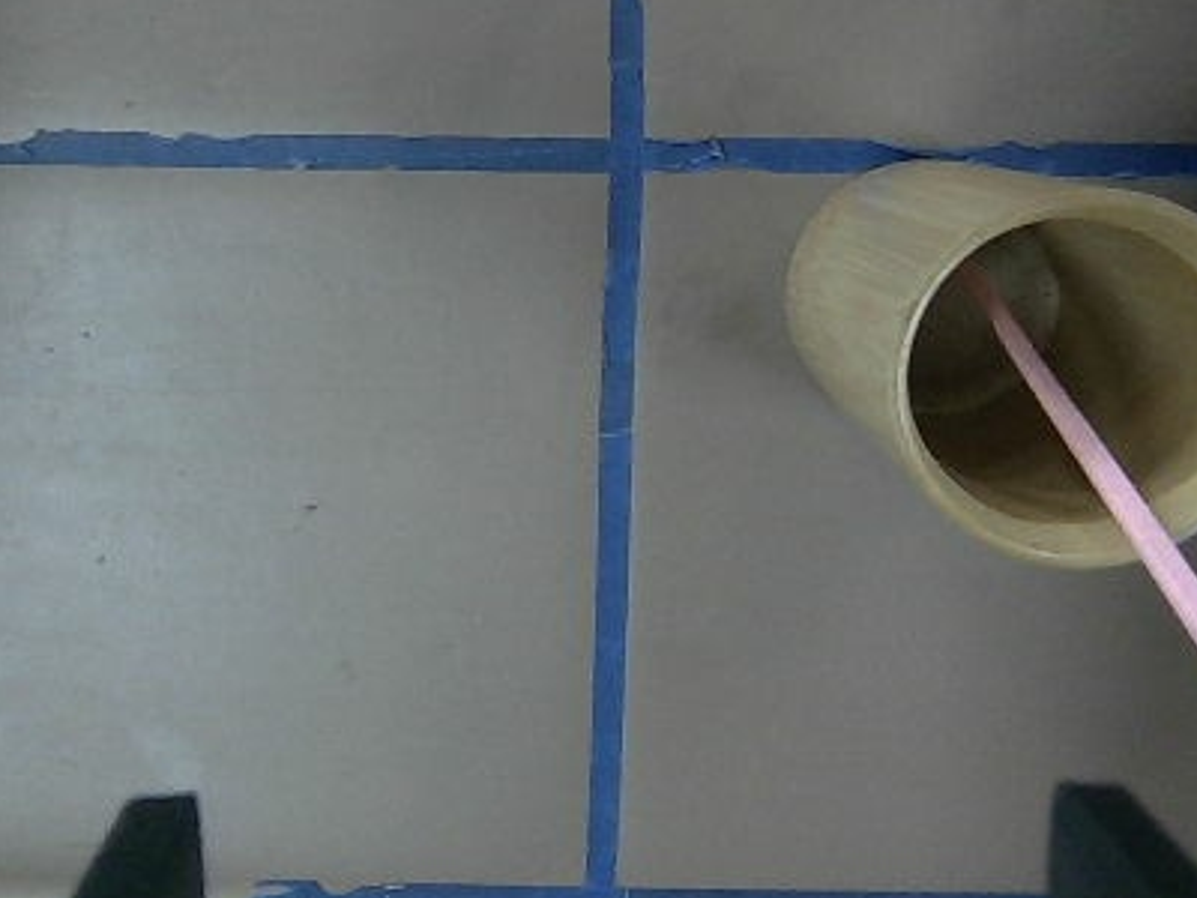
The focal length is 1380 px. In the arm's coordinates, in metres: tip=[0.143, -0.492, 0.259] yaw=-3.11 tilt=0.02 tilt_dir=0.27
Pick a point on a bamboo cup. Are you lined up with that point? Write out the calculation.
Bamboo cup: at (1150, 312)
Spot straight below the gripper: (572, 426)
Gap right in the picture: about 0.143 m
Gap up in the picture: about 0.040 m
Picture right, in the arm's axes = (cos(yaw), sin(yaw)) = (cos(-3.11), sin(-3.11)) = (-1.000, -0.032)
Picture up, in the arm's axes = (-sin(yaw), cos(yaw)) = (0.032, -1.000)
Move = gap right * picture right + gap up * picture up = 0.143 * (-1.000, -0.032) + 0.040 * (0.032, -1.000) = (-0.142, -0.045) m
Target = tip + move = (0.143, -0.492) + (-0.142, -0.045) = (0.001, -0.537) m
Length of the move = sqrt((-0.142)^2 + (-0.045)^2) = 0.149 m
Lined up (within 0.02 m)? 0.149 >= 0.02, so no
